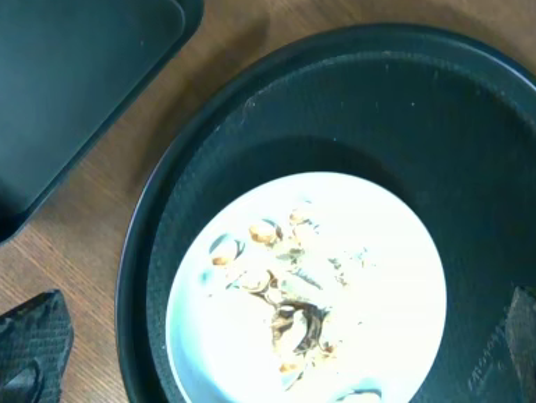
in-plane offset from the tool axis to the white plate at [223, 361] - left: 0.05 m and down: 0.18 m
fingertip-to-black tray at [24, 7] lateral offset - left: 0.16 m
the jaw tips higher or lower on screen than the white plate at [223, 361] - higher
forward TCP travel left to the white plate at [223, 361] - 0.13 m
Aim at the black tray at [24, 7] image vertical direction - up
